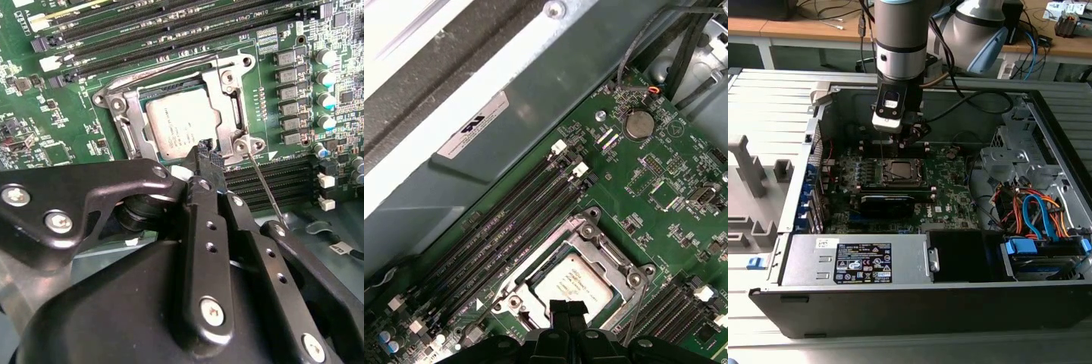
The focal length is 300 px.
Checking: how far is the surface at (607, 124) from my camera right now?
Answer: 21.6 centimetres
Which one is closer up, the surface at (556, 63) or the surface at (557, 144)?
Answer: the surface at (556, 63)
How far is the surface at (710, 304) from where the picture was taken?
Answer: 19.2 centimetres
Give me the range from the camera to the cpu at (572, 284).
Answer: 20.1 centimetres
